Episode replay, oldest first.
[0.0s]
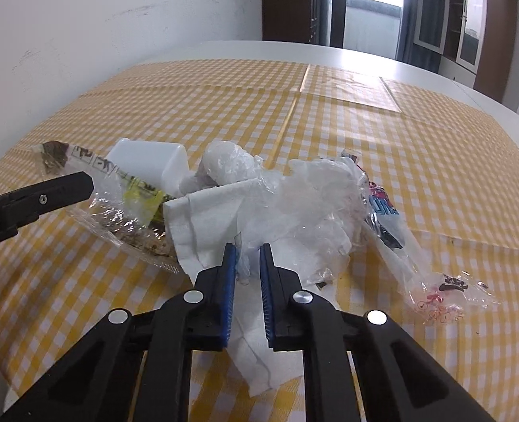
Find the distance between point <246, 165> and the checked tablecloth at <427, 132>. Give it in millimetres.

343

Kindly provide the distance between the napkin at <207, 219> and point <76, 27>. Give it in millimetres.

778

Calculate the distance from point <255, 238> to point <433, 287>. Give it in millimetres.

121

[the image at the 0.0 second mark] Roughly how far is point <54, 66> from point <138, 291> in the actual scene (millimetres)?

698

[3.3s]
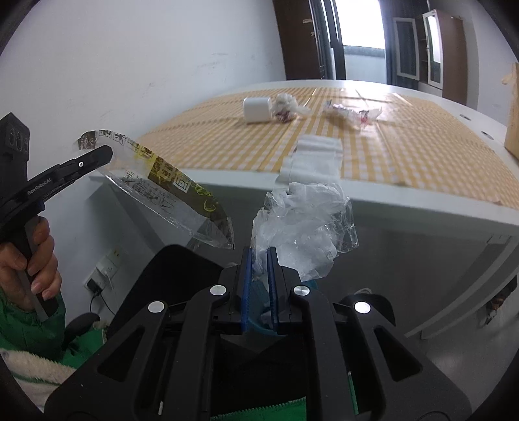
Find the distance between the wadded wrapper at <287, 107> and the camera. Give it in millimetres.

398

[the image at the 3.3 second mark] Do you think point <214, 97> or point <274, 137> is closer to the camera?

point <274, 137>

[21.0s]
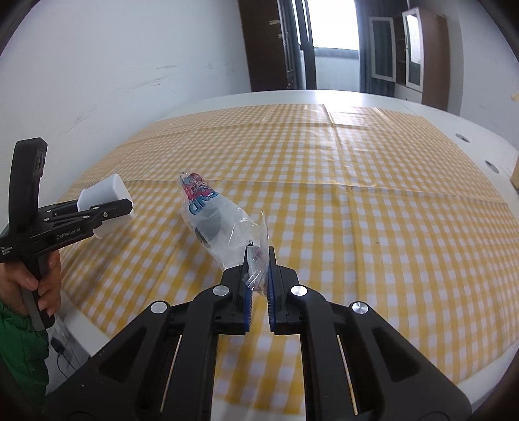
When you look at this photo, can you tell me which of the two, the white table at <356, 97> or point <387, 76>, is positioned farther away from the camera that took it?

point <387, 76>

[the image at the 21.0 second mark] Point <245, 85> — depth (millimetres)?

1960

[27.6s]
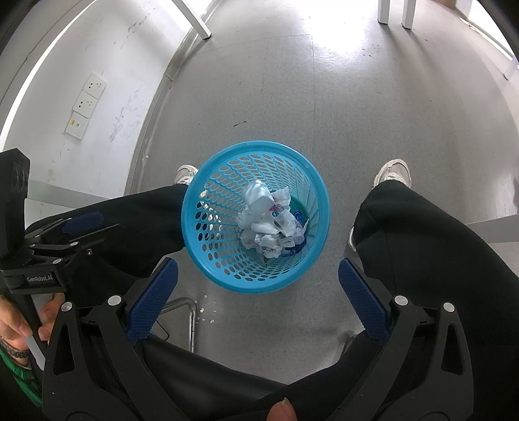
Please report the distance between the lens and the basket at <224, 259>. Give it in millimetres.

392

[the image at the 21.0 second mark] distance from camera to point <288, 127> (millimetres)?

455

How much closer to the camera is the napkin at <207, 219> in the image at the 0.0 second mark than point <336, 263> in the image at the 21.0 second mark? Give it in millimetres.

42

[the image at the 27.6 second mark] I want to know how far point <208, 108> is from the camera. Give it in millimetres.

705

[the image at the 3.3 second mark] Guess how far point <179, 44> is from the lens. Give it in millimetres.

728

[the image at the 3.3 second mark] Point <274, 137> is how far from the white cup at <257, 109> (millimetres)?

112

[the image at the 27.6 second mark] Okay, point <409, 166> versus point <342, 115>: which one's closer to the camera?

point <409, 166>

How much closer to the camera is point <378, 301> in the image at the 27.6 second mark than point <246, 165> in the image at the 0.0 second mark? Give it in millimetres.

90

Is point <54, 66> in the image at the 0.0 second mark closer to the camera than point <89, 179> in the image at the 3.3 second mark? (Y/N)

Y.

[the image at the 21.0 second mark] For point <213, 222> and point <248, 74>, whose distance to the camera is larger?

point <248, 74>

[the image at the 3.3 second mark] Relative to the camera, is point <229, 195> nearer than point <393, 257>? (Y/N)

Y.

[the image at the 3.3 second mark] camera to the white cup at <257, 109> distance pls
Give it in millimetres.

414

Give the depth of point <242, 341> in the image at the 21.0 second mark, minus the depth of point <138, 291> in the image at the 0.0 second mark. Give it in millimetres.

-28

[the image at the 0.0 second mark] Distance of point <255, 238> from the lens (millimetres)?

121

